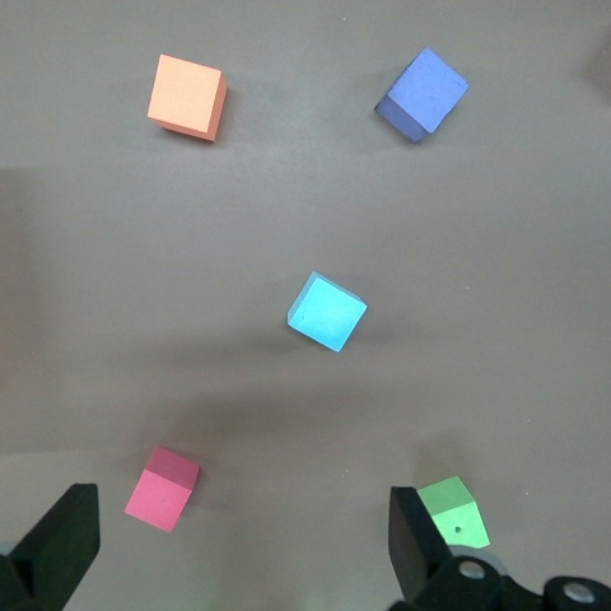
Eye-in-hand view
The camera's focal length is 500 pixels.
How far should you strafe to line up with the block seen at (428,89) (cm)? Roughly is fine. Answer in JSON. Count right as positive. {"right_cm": 16}
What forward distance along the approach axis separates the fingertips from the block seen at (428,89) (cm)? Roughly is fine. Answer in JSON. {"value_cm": 34}
